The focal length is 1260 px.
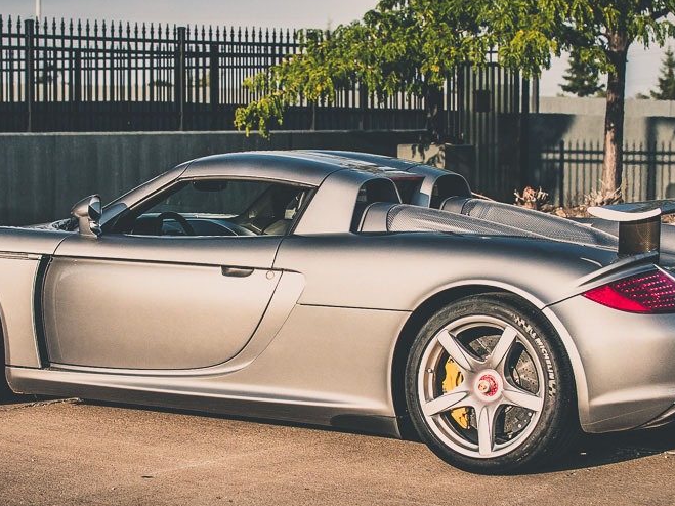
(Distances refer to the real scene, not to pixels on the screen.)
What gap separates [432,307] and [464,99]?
16.1 metres

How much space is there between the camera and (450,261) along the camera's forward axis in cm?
509

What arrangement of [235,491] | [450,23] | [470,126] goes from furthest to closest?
[470,126], [450,23], [235,491]

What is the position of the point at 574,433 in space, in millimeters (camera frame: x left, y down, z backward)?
(-936, 715, -4990)

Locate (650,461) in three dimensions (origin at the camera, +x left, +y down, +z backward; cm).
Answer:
(-132, 88, -530)

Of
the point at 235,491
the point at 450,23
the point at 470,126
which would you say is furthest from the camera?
the point at 470,126

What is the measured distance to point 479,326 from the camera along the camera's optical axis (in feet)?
16.6

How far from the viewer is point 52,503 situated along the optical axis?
15.0 feet

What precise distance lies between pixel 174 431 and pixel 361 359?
1.07m

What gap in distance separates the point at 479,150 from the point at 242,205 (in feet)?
50.3

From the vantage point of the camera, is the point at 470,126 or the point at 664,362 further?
the point at 470,126

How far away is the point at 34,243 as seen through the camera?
5.98 m

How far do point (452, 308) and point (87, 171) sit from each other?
13.6m

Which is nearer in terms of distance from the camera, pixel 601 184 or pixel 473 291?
pixel 473 291

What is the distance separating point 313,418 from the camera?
5361 millimetres

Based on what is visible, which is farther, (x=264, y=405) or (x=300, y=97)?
(x=300, y=97)

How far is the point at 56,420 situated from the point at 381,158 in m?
2.04

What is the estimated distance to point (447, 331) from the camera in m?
5.05

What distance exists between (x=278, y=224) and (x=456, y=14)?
39.2 feet

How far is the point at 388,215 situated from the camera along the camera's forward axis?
5.51 m

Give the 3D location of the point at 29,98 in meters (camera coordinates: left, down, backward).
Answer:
(4.26, -2.13, -17.32)

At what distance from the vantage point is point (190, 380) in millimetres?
5581

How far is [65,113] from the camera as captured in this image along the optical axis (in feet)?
58.2
